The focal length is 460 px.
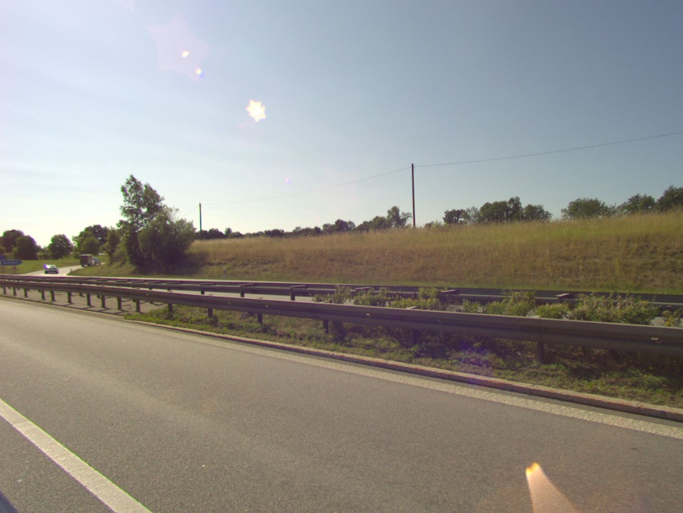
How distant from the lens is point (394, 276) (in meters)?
30.2

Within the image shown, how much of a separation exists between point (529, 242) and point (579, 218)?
6.01 meters

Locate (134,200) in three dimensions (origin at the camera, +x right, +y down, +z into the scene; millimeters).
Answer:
(-25451, -6706, 57577)

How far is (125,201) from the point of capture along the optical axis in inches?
2313

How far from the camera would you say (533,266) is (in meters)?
24.9

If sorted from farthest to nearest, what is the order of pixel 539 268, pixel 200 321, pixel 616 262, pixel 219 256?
pixel 219 256 > pixel 539 268 > pixel 616 262 > pixel 200 321

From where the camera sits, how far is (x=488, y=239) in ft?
104

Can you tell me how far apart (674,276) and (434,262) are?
13.0 metres

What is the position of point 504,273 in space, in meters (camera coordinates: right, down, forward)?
(8.91, 0.92, 25.24)

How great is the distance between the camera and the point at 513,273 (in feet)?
81.9

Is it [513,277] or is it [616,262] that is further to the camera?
[513,277]

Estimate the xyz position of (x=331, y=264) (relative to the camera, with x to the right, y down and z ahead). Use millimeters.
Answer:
(-784, 608, 36122)

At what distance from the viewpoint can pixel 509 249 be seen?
2750 centimetres

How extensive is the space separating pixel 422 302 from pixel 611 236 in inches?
834

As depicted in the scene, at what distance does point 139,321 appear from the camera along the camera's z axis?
1212 centimetres

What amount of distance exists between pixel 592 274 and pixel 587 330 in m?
19.6

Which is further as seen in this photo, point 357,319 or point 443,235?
point 443,235

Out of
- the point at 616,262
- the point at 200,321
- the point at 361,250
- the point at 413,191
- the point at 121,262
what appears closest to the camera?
the point at 200,321

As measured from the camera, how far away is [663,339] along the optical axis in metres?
4.82

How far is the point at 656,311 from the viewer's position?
19.6 feet

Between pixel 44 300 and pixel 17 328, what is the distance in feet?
34.4

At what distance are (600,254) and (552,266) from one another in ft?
7.66

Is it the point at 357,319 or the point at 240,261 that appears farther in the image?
the point at 240,261
